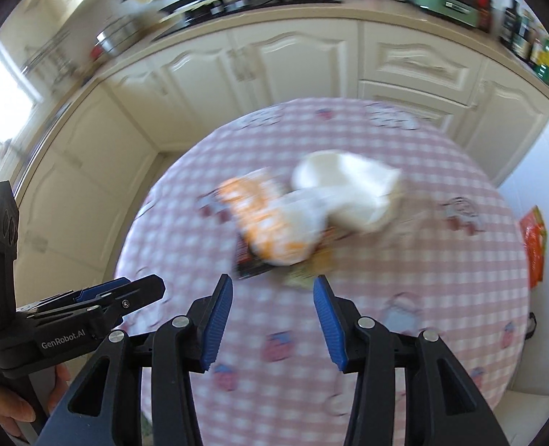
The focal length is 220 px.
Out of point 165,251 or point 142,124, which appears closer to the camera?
point 165,251

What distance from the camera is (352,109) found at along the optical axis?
0.937 feet

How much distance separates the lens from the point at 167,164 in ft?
4.411

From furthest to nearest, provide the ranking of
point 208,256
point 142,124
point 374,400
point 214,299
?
point 142,124, point 208,256, point 214,299, point 374,400

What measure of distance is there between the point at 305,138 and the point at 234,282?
0.198 meters

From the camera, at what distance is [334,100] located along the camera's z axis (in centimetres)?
30.1

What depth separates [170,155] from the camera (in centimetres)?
137.0

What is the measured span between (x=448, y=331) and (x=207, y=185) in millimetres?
332

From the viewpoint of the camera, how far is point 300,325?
7.60 inches

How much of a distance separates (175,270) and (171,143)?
48.04 inches

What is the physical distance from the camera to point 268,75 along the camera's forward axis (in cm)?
66.4

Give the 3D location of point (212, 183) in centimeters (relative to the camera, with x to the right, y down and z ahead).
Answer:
(-8.1, -5.2, 28.1)

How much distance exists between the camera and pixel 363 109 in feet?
0.927

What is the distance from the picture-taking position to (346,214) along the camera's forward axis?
0.185 meters

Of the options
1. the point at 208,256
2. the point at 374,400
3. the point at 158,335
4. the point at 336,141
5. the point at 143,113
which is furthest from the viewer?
the point at 143,113

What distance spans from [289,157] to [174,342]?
24.8 cm

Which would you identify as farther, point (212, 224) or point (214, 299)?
point (212, 224)

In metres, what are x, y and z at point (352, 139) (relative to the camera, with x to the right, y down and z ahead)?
(0.101, -0.108, 0.264)

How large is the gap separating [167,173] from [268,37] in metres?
0.553

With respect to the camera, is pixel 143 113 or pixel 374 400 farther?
pixel 143 113

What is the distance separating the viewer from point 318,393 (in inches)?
6.33

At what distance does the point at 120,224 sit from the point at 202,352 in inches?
54.36

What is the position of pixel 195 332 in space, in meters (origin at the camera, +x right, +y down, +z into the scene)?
(-0.030, 0.042, 0.074)
